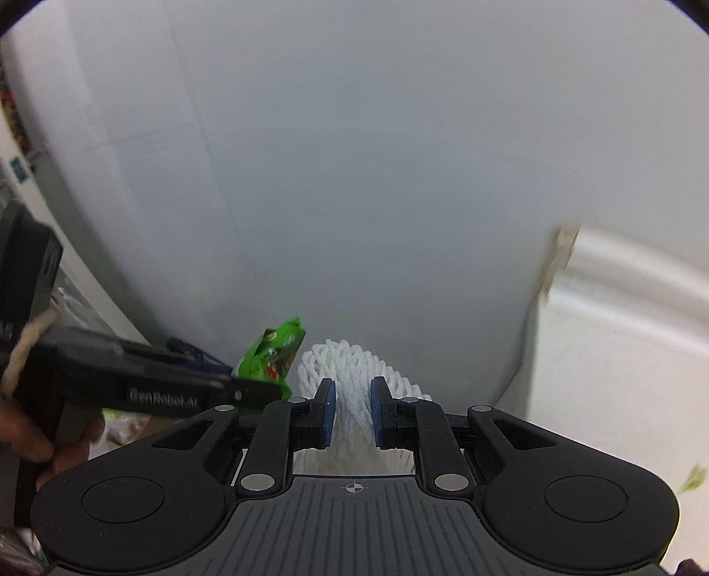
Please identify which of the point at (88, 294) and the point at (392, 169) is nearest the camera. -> the point at (392, 169)
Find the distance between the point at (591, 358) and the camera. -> 21.1 centimetres
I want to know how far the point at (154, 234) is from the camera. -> 44.7 centimetres
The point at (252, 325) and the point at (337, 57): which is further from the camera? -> the point at (252, 325)
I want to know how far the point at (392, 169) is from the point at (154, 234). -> 41.4 centimetres
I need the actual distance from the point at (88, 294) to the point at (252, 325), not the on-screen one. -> 52.6 centimetres
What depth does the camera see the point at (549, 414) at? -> 19.0 centimetres
